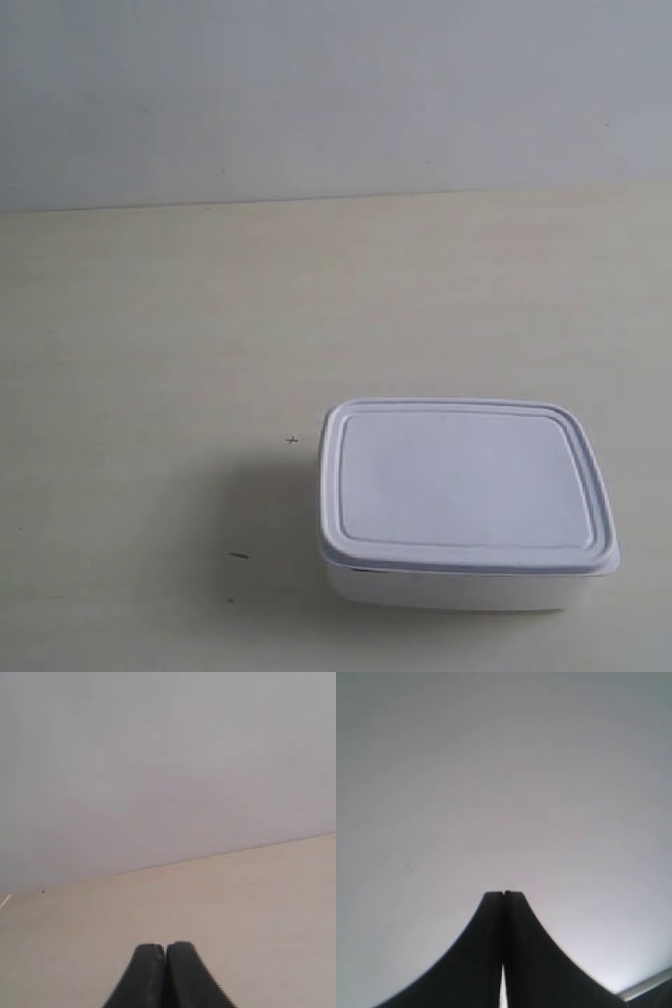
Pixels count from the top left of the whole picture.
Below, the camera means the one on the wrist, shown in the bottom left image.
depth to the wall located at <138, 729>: 710 mm
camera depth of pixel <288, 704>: 627 mm
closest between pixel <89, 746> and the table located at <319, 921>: the table located at <319, 921>
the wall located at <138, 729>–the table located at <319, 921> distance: 357 mm
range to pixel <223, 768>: 716 mm
